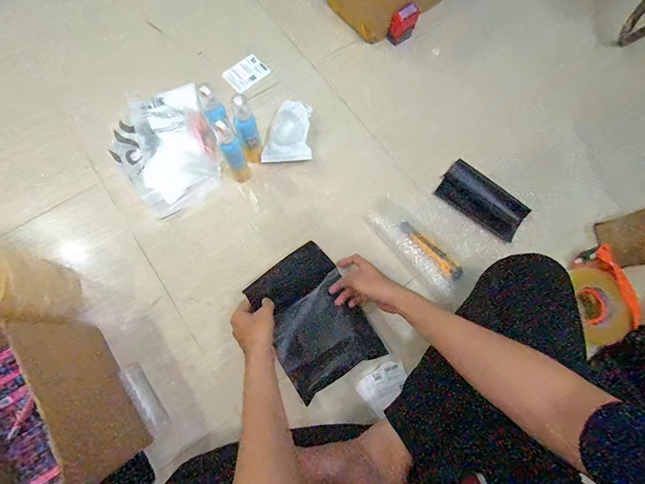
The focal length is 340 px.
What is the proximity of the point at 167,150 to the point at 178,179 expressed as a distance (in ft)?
0.23

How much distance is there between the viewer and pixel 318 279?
0.71m

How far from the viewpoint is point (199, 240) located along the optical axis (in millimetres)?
766

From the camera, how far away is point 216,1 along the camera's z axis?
975 millimetres

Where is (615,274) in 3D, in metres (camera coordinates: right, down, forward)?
(0.574, 0.064, 0.669)

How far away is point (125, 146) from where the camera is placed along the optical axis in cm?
77.4

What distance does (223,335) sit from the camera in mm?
703

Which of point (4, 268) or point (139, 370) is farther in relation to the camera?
point (139, 370)

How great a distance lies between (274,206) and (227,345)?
12.72 inches

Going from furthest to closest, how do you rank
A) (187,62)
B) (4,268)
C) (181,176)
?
(187,62) → (181,176) → (4,268)

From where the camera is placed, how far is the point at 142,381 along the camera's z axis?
64.1 cm

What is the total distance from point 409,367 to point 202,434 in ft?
1.32

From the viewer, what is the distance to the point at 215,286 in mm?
738

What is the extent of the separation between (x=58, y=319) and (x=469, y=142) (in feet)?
3.29

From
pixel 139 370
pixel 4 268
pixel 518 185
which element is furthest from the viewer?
pixel 518 185

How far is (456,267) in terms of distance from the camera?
0.72 metres

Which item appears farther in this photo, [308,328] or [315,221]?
[315,221]

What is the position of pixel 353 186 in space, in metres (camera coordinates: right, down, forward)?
(0.071, -0.129, 0.797)

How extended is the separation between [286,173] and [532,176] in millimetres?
582

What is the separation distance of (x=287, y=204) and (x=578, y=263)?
2.114 feet

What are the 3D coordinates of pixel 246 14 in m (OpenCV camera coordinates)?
(-0.215, -0.638, 0.958)

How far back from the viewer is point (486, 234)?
759 millimetres

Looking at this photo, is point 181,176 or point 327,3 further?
point 327,3
